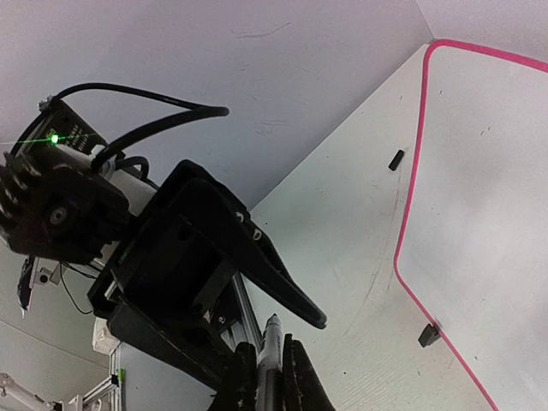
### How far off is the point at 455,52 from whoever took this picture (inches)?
about 6.8 inches

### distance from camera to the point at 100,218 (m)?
about 0.105 meters

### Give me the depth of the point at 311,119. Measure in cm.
about 66.3 centimeters

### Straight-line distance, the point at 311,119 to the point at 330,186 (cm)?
about 18.8 centimeters

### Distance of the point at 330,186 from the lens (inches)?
about 22.5 inches

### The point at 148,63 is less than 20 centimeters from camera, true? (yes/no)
no

